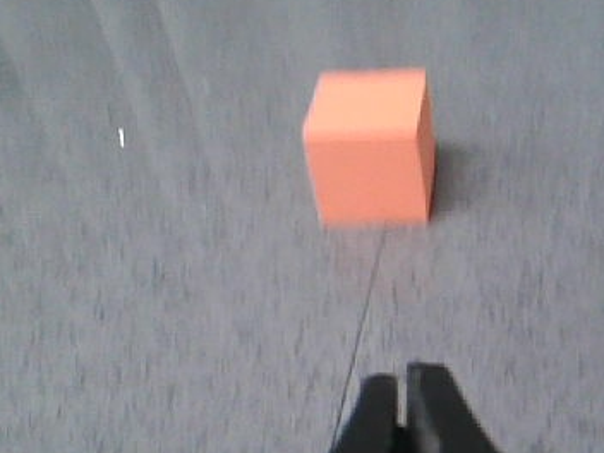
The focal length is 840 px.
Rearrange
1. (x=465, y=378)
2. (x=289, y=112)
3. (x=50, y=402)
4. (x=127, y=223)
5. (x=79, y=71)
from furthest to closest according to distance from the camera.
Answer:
1. (x=79, y=71)
2. (x=289, y=112)
3. (x=127, y=223)
4. (x=50, y=402)
5. (x=465, y=378)

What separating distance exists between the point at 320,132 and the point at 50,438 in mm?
187

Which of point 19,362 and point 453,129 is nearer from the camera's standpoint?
point 19,362

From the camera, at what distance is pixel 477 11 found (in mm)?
633

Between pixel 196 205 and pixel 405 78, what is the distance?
14.3 cm

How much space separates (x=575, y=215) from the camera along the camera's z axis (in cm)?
43.6

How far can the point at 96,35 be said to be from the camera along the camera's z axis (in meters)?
0.70

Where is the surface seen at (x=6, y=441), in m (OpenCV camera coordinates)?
(-0.127, 0.093, 0.390)

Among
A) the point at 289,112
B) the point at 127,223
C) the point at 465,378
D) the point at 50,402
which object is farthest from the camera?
the point at 289,112

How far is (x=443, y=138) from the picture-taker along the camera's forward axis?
51.2cm

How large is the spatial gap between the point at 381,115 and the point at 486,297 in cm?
10.7

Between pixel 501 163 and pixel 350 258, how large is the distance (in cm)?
11.3

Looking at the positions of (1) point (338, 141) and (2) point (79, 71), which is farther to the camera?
(2) point (79, 71)

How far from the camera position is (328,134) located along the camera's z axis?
428 mm

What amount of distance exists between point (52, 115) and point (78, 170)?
0.264 feet

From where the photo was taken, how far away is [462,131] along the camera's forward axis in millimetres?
513

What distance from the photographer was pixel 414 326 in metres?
0.40

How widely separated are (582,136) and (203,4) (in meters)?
0.37

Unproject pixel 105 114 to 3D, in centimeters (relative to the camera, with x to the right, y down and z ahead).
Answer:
(-13.4, -7.8, 60.1)

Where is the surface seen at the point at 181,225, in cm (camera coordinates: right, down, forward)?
(-6.8, -0.1, 48.8)

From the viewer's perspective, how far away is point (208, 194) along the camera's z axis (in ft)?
1.66

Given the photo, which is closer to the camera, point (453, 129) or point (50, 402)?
point (50, 402)

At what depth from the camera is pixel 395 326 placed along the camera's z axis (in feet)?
1.31
